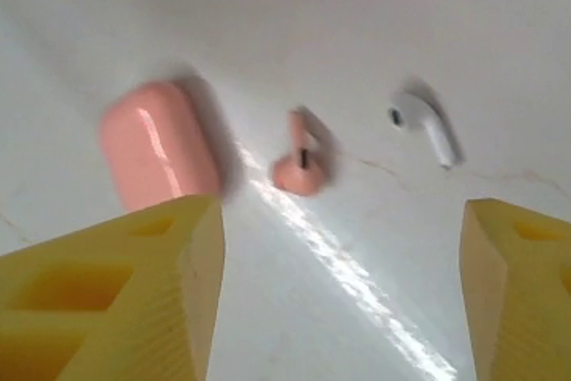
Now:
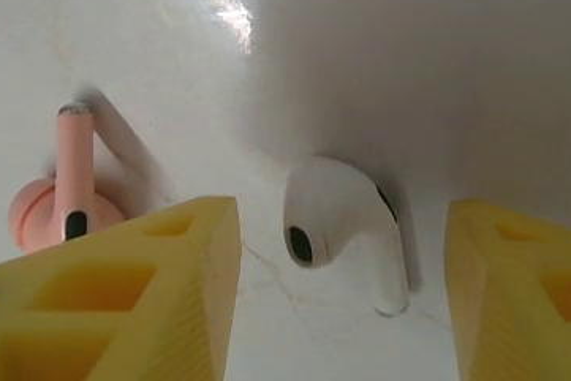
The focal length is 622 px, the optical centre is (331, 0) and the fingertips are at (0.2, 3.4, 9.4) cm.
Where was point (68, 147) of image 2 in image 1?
[292, 129]
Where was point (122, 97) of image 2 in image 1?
[317, 108]
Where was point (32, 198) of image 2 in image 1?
[279, 163]
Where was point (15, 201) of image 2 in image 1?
[270, 167]
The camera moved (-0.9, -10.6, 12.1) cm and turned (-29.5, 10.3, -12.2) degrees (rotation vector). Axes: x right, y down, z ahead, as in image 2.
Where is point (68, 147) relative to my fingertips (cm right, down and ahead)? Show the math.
Match in image 1: (292, 129)
Lens distortion: small
Without the rotation = (292, 129) rotated by (29.5, -10.3, 12.2) degrees = (180, -224)
Disparity in y = -224 − 147 = -371 px
Pixels from centre = -224 − 0 = -224 px
Depth = (focal length × move down − pixels from centre × move ahead) / disparity = (622 × (-10.6) − (-224) × 12.1) / (-371) = (-6593.2 − (-2710.4)) / (-371) = -3882.8 / (-371) = 10.5 cm
Right of the camera = (x − centre x) × depth / focal length = (68 − 331) × 10.5 / 622 = -4.4 cm
Down from the camera = (y − centre y) × depth / focal length = (147 − 0) × 10.5 / 622 = 2.5 cm
Offset = (right, down, depth) − fingertips = (-4.4, 2.5, 10.5) − (0.2, 3.4, 9.4) = (-4.6, -0.9, 1.1) cm
Would the fingertips close on that exact spot? maybe
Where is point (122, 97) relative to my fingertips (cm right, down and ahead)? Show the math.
Match in image 1: (317, 108)
Lens distortion: small
Without the rotation = (317, 108) rotated by (29.5, -10.3, 12.2) degrees = (210, -241)
Disparity in y = -241 − 97 = -338 px
Pixels from centre = -241 − 0 = -241 px
Depth = (focal length × move down − pixels from centre × move ahead) / disparity = (622 × (-10.6) − (-241) × 12.1) / (-338) = (-6593.2 − (-2916.1)) / (-338) = -3677.1 / (-338) = 10.9 cm
Right of the camera = (x − centre x) × depth / focal length = (122 − 331) × 10.9 / 622 = -3.7 cm
Down from the camera = (y − centre y) × depth / focal length = (97 − 0) × 10.9 / 622 = 1.7 cm
Offset = (right, down, depth) − fingertips = (-3.7, 1.7, 10.9) − (0.2, 3.4, 9.4) = (-3.9, -1.7, 1.5) cm
Would the fingertips close on that exact spot? no
